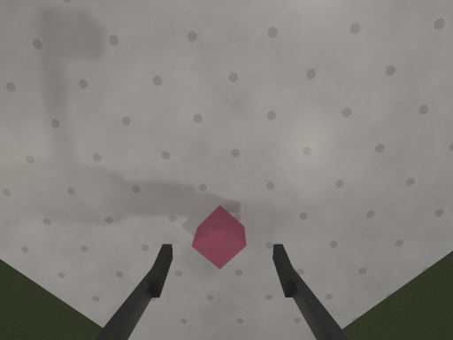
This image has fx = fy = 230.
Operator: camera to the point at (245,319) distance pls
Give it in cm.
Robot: 29.9 cm
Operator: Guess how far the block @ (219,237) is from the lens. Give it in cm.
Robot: 22.4 cm
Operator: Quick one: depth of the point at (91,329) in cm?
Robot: 129.4 cm
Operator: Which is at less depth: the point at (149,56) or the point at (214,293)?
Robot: the point at (149,56)
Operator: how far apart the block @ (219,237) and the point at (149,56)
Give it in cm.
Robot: 18.9 cm
